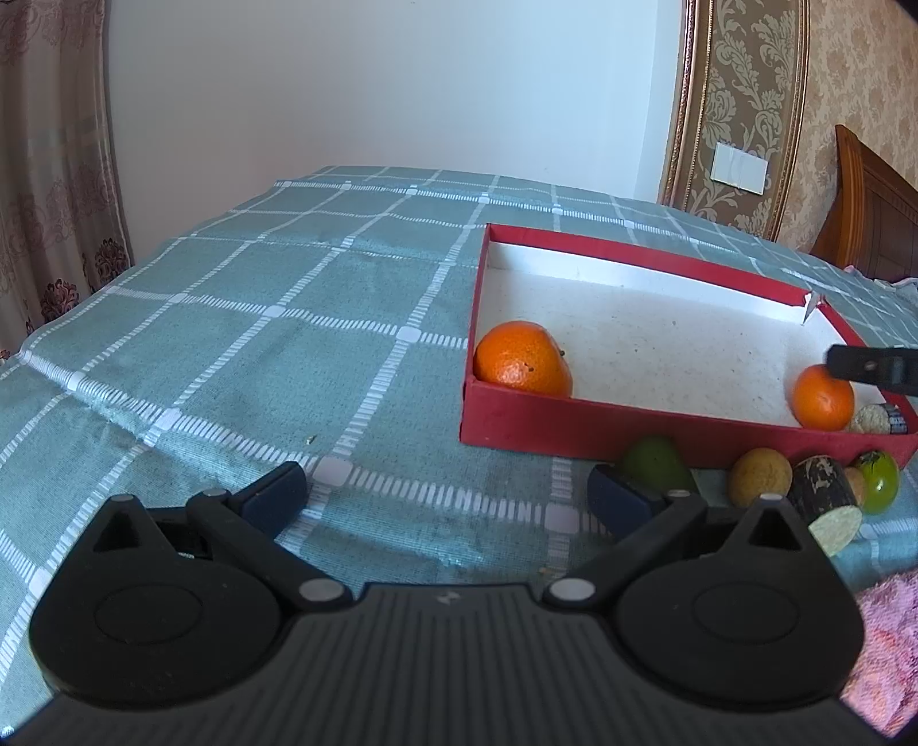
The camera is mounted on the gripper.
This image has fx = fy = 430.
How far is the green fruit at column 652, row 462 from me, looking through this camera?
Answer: Depth: 13.4 centimeters.
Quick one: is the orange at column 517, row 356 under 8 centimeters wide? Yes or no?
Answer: yes
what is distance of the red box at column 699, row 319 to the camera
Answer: Approximately 27.5 centimeters.
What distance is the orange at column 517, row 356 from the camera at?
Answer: Depth: 15.9 centimeters.
